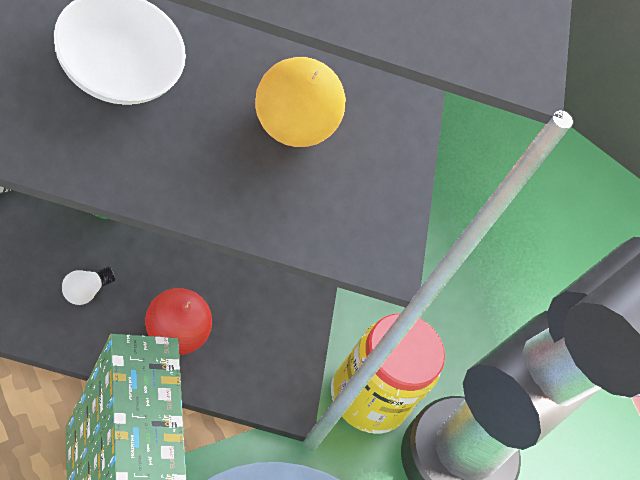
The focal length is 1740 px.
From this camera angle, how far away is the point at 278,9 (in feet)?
4.06

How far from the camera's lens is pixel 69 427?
165.4 cm

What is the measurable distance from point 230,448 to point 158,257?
8.48 inches

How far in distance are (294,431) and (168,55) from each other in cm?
42.2

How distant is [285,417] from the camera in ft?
5.72

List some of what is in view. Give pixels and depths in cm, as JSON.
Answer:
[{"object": "bulb", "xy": [85, 284], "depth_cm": 171.0}]

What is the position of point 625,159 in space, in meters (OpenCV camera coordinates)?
(0.362, -0.095, 2.065)

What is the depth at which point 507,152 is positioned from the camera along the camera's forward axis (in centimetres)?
202.7

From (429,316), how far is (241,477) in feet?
1.01

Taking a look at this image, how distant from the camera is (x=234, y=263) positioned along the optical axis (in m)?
1.82

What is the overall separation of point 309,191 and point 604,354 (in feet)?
0.96

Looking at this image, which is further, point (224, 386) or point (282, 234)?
point (224, 386)

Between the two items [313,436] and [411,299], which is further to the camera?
[313,436]

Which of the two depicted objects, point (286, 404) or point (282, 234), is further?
point (286, 404)

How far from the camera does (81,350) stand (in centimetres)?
171.0

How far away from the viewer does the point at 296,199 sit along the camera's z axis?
152.1 cm

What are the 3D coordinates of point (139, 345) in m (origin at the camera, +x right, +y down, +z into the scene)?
(-0.157, 0.092, 1.515)

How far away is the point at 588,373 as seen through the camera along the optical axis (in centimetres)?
149.4
